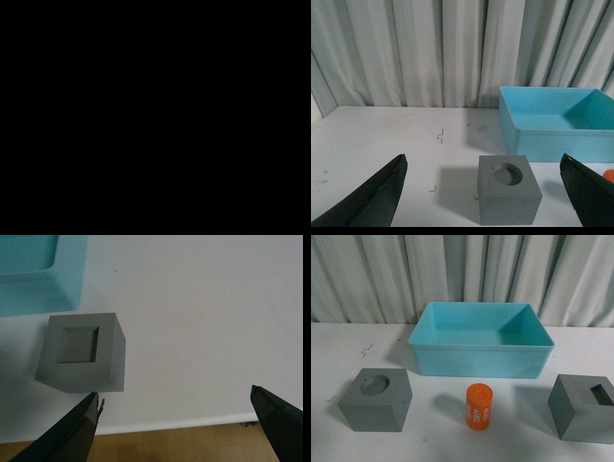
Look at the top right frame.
Q1. I want to know how far the round-recess cube at x=507, y=189 is from the camera. I need it in cm. No need to be exact. Number only.
A1. 29

Q2. Tell me how far into the scene the surface at x=442, y=174 sits, measured from the camera. I need it in cm. No need to be exact. Number only.
A2. 42

Q3. Camera distance of the surface at x=609, y=45 (cm)? No need to be exact. Number only.
A3. 55

Q4. Is the surface at x=561, y=75 at less than 140 cm from the camera?
A4. Yes

Q5. The surface at x=361, y=85 from the round-recess cube at x=507, y=189, distance (cm)? No need to be exact. Number only.
A5. 58

Q6. How much distance lies between the surface at x=597, y=63 and the surface at x=561, y=75, point to point (cm)? No need to be exact. Number only.
A6. 11

Q7. Let me know whether the surface at x=493, y=179 is farther from the camera than 14 cm.
A7. Yes

Q8. i need the depth for the surface at x=597, y=63
I need it in cm. No need to be exact. Number only.
A8. 58

